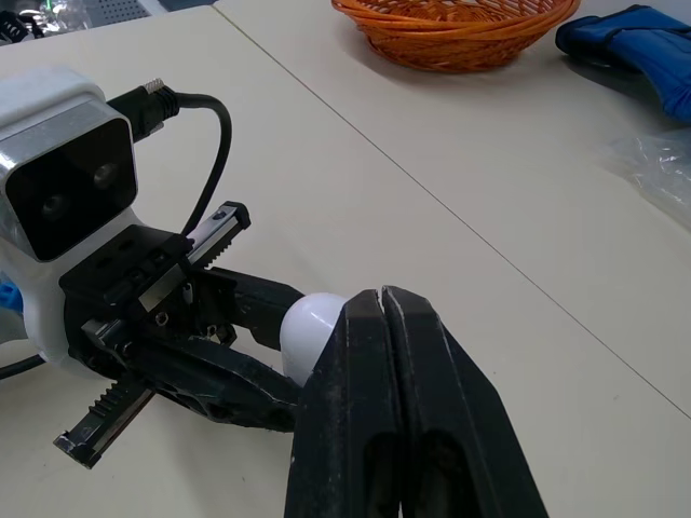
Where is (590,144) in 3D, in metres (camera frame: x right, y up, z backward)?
(0.241, 0.116, -0.413)

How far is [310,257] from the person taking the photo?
1.007ft

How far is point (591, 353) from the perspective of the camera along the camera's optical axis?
0.268 metres

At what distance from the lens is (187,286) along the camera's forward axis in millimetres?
167

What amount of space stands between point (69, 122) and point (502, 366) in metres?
0.248

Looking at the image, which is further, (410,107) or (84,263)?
(410,107)

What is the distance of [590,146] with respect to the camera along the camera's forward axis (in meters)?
0.411

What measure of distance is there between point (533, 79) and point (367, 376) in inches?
20.76

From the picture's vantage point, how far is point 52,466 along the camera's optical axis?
0.690 feet

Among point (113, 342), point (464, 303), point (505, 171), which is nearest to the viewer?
point (113, 342)

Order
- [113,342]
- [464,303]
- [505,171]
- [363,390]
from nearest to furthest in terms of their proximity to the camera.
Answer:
[363,390] < [113,342] < [464,303] < [505,171]

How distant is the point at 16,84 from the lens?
12.0 cm

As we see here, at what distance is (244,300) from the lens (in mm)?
159

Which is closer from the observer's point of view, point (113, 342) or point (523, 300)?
point (113, 342)

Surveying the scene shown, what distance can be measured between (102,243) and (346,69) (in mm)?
413

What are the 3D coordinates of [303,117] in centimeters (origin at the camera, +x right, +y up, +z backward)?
(-4.5, 14.5, -42.6)

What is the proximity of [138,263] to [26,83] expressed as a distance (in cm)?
6.3

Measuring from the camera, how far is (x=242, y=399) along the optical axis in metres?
0.121

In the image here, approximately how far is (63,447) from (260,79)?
430mm

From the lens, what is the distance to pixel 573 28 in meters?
0.481

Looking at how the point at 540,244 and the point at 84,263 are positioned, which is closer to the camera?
the point at 84,263

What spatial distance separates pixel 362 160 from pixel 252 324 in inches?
10.02

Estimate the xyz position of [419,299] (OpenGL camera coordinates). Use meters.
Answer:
(0.014, -0.008, -0.085)
